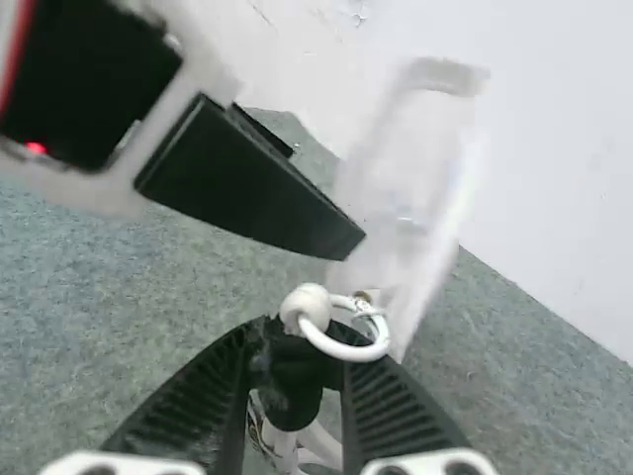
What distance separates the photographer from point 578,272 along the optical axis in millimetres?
438

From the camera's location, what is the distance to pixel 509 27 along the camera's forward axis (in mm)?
449

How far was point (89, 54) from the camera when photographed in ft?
0.265

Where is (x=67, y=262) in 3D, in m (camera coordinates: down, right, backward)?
(0.018, -0.184, -0.319)

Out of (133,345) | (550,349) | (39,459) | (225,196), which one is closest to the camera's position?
(225,196)

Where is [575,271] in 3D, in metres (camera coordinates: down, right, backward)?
(0.033, 0.245, -0.440)

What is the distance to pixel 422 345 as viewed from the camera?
0.349 meters

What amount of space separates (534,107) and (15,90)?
0.463 metres

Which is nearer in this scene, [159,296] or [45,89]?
[45,89]

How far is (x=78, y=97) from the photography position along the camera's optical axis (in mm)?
83

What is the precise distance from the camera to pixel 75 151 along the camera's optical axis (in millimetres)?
88

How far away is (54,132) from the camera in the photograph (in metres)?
0.085

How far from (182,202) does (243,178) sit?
1.5 centimetres

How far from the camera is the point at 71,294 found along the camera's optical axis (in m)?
0.299

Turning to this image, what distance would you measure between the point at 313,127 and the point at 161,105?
61.2cm

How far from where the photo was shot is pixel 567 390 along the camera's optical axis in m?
0.354

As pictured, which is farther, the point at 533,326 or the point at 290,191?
the point at 533,326

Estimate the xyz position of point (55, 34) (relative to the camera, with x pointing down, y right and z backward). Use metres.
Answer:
(-0.036, -0.047, -0.078)

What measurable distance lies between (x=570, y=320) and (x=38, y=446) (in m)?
0.442

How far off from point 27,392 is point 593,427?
37.7 centimetres

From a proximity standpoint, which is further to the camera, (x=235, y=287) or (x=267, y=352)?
(x=235, y=287)

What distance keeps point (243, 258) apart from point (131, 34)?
298mm

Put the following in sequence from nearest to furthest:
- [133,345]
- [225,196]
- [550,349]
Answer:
[225,196]
[133,345]
[550,349]
